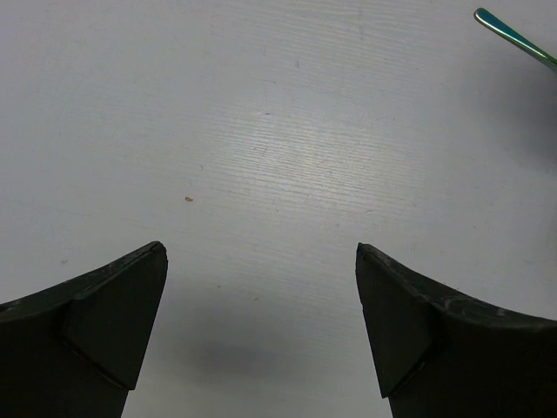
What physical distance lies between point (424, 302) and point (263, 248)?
219mm

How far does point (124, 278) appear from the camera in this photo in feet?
0.356

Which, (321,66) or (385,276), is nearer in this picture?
(385,276)

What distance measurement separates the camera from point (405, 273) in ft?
0.345

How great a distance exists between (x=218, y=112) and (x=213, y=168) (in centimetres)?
5.0

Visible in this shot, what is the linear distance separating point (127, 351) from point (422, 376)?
0.089 meters

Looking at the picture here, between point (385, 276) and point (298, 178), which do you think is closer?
point (385, 276)

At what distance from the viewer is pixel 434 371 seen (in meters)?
0.076

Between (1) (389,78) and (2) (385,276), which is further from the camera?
(1) (389,78)

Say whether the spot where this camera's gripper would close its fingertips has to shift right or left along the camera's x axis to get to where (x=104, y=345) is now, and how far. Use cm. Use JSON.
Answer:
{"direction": "left", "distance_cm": 4.3}

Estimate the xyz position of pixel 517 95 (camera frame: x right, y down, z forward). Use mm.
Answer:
(220, -105, 303)

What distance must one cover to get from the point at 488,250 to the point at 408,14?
222 millimetres

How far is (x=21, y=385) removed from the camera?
6.7cm

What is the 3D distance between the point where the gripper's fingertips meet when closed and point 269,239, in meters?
0.147

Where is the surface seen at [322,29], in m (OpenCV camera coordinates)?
(0.045, -0.164, 0.304)

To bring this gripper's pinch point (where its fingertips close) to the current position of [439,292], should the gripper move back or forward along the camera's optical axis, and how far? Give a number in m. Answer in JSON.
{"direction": "back", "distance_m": 0.060}

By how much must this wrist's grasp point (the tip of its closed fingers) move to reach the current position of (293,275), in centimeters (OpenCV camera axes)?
(2.4, 3.8, 14.5)

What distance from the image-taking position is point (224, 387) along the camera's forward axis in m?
0.291

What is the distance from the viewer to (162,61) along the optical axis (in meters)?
0.302

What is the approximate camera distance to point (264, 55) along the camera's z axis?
30.3 cm

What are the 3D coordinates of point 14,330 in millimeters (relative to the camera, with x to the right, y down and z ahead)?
(-49, 22, 64)

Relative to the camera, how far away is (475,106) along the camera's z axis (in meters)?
0.302

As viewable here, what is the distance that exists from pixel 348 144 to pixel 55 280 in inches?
11.09

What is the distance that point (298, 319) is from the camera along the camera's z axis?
0.962 ft

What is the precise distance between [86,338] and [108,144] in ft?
0.818
